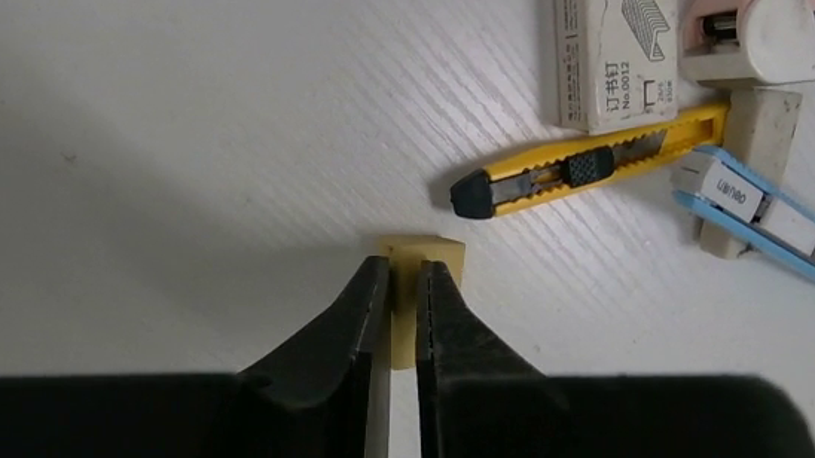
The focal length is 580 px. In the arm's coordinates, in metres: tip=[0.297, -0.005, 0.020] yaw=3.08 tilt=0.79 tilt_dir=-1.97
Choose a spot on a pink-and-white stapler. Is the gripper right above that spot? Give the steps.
Pink-and-white stapler: at (751, 31)
Where the gripper would land: (395, 259)
Gap right in the picture ≈ 0.091 m
Gap up in the picture ≈ 0.061 m
Picture right, in the arm's axes = (cos(yaw), sin(yaw)) = (cos(3.08), sin(3.08)) = (-0.998, 0.062)
Picture up, in the arm's axes = (-sin(yaw), cos(yaw)) = (-0.062, -0.998)
Move = gap right × picture right + gap up × picture up = 0.091 × (-0.998, 0.062) + 0.061 × (-0.062, -0.998) = (-0.095, -0.055) m
Goal = tip + move = (0.297, -0.005) + (-0.095, -0.055) = (0.202, -0.060) m
Distance to move = √((-0.095)² + (-0.055)²) = 0.110 m
Lined up (within 0.02 m)? 0.110 ≥ 0.02, so no
